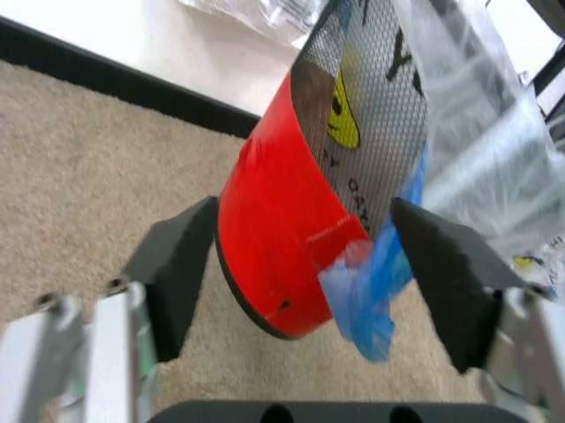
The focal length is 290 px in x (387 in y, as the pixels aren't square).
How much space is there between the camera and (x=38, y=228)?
330 millimetres

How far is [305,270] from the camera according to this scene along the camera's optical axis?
0.236 m

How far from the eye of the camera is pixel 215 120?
1.921ft

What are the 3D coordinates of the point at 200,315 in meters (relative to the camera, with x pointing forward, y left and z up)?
(0.384, 0.109, -0.104)

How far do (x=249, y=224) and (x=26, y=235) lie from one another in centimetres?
26.7

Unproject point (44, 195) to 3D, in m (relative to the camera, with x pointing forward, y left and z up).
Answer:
(0.353, 0.296, 0.017)

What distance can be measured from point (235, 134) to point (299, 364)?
0.377 metres

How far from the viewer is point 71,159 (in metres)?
0.396

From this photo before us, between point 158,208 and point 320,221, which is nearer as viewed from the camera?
point 320,221

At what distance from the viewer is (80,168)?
1.300 feet

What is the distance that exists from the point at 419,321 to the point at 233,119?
52.3 cm

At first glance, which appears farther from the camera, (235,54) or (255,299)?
(235,54)

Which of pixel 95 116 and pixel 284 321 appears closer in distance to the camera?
pixel 284 321

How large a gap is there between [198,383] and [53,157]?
30.0 cm

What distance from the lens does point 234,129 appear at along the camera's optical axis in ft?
2.010

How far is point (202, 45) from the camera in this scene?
494mm

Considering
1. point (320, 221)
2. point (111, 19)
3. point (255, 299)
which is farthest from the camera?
point (111, 19)

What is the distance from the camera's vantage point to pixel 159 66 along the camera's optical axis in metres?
0.493

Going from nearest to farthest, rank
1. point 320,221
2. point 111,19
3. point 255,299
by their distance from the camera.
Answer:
point 320,221 < point 255,299 < point 111,19

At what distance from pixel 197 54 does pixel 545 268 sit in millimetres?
1177

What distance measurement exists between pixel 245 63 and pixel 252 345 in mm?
375

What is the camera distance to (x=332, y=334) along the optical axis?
48.6cm

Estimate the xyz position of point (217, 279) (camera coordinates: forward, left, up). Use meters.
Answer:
(0.425, 0.096, -0.074)
